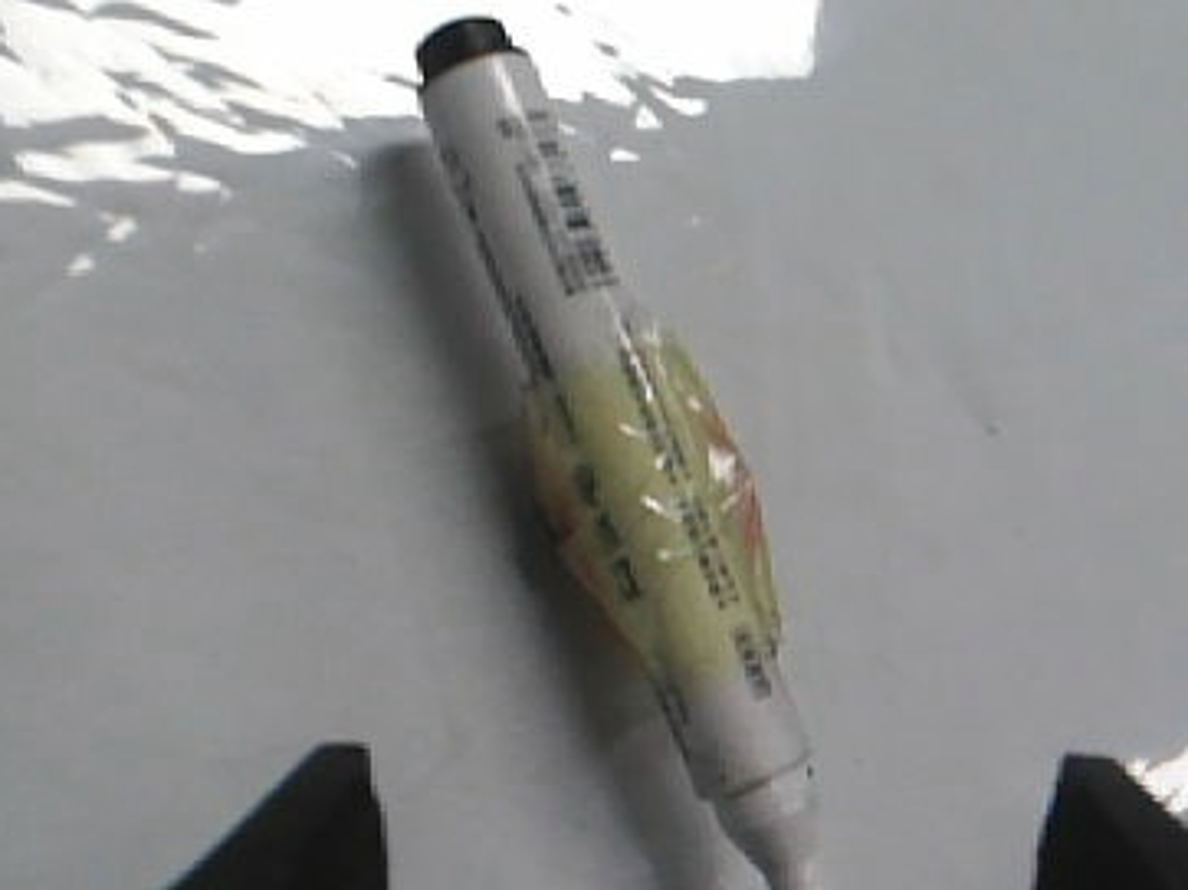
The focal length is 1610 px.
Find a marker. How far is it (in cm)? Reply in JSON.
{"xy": [635, 477], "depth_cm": 20.3}
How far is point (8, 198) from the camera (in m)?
0.205
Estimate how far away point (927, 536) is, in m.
0.245
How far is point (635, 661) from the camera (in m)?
0.222
